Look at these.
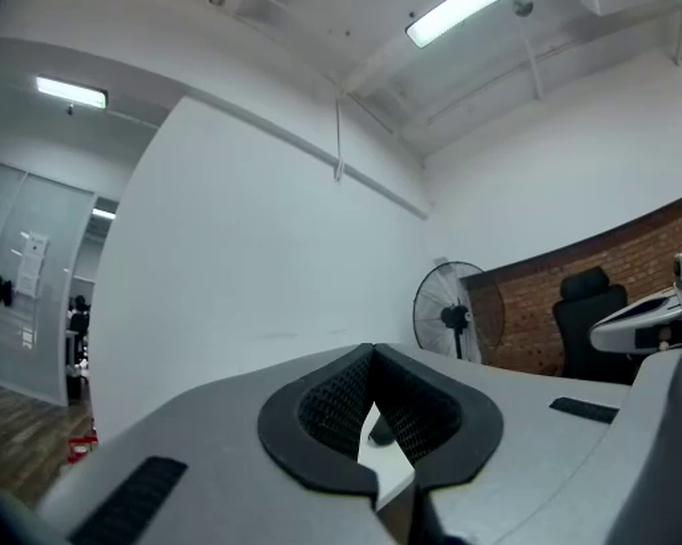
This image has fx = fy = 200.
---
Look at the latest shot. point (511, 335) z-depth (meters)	1.54
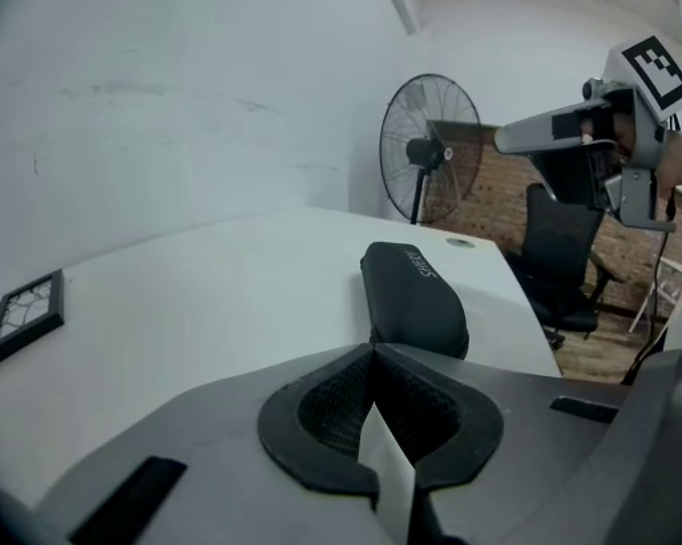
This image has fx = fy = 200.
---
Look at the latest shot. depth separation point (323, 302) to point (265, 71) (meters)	0.14
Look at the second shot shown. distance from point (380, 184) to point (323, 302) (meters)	1.20
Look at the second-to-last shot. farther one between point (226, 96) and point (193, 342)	point (226, 96)
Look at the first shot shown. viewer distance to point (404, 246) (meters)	1.66
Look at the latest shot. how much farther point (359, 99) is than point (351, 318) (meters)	0.53
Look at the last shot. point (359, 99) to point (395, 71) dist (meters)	0.64
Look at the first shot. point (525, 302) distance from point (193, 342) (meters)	2.41
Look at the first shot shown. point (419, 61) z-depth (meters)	1.25
